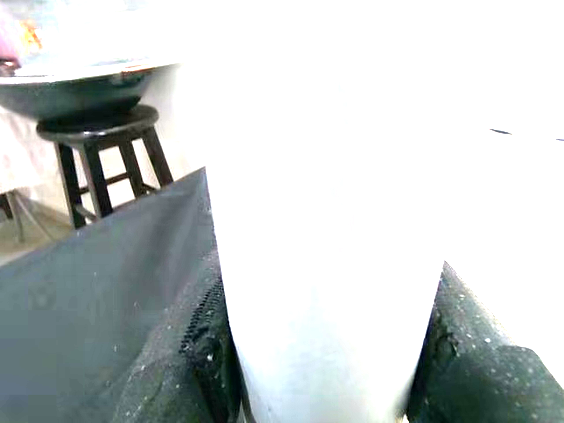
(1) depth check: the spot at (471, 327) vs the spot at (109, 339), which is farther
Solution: The spot at (109, 339)
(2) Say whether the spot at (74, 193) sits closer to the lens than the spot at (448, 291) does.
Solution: No
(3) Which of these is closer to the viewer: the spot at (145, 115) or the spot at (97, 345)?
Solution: The spot at (97, 345)
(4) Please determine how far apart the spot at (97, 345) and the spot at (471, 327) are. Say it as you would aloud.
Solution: Twenty-two centimetres
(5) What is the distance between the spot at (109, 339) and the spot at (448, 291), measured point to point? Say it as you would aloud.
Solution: Twenty-two centimetres
